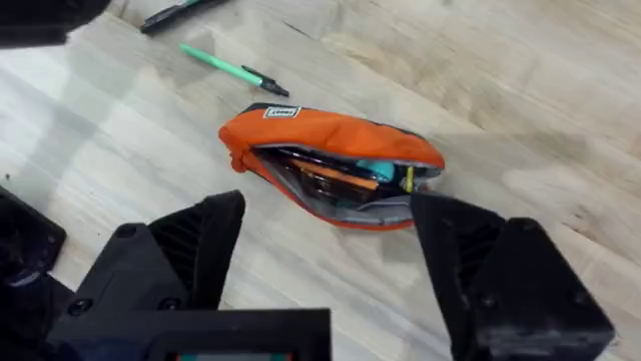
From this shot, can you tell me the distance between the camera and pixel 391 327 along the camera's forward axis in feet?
1.39

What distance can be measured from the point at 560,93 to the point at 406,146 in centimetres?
18.7

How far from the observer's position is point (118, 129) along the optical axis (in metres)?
0.47

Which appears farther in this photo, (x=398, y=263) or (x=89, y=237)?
(x=89, y=237)

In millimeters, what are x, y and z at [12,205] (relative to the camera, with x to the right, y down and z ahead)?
(-426, 41, 499)

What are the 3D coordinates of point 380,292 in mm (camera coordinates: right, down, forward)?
(64, 135, 424)

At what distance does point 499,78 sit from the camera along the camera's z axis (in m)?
0.38

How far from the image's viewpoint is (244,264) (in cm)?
45.4

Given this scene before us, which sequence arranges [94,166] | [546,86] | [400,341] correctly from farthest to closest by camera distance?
[94,166] > [400,341] > [546,86]

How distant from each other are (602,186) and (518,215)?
0.08 meters

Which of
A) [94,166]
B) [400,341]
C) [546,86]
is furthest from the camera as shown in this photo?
[94,166]

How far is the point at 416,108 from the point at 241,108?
0.20m

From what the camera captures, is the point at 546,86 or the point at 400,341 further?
the point at 400,341

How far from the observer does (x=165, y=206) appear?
0.47 metres

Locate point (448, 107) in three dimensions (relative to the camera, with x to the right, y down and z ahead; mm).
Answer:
(132, -72, 393)

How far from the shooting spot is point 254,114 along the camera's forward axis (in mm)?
387

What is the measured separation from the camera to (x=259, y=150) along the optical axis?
0.34 m

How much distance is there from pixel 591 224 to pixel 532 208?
0.192 ft

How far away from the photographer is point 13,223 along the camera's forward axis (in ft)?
1.63

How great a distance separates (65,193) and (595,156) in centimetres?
63.9

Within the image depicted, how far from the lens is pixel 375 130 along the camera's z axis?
32.9 centimetres

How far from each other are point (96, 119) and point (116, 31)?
11.6 cm
